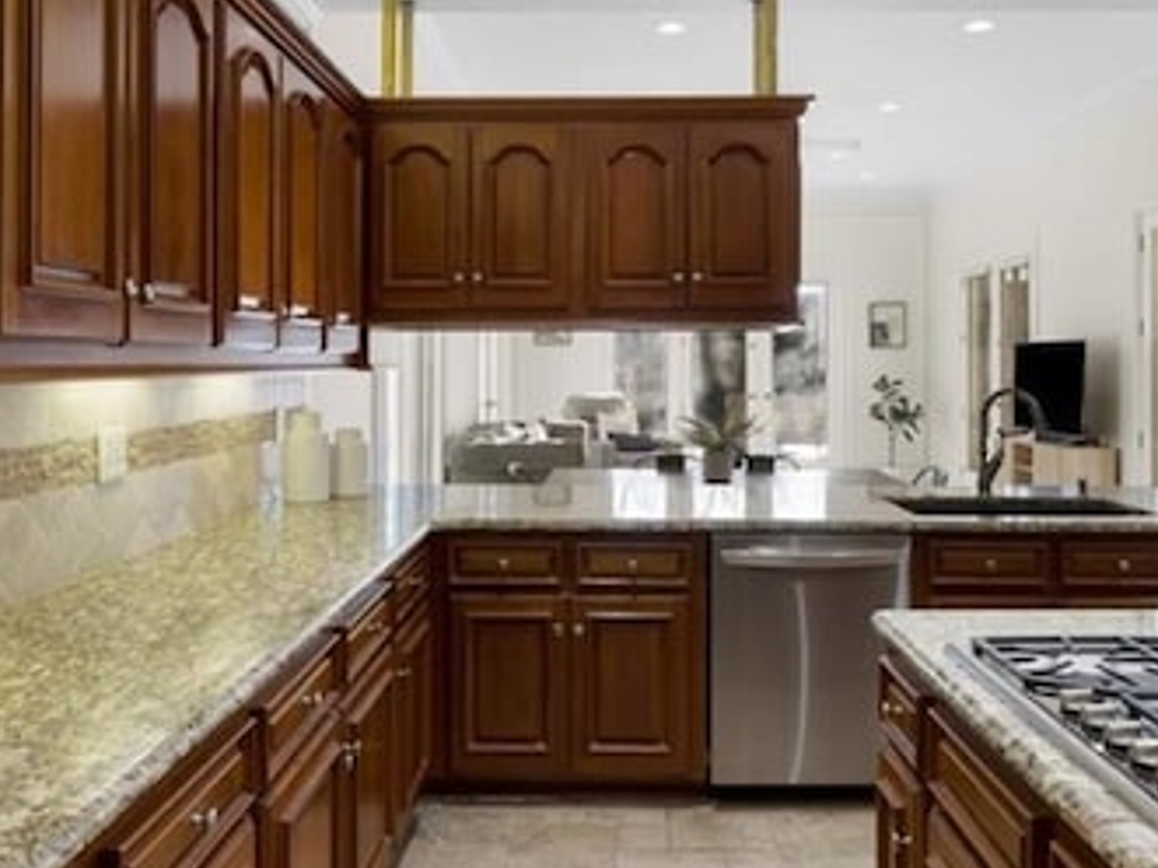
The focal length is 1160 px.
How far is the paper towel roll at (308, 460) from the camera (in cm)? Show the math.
Endpoints: (303, 407), (305, 503)
Physical size ~ 31.2 cm
Size in the image = sqrt((305 - 303)**2 + (503 - 407)**2) = 96 px
Distance = focal length * physical size / size in the image = 1160 * 31.2 / 96 = 377.0 cm
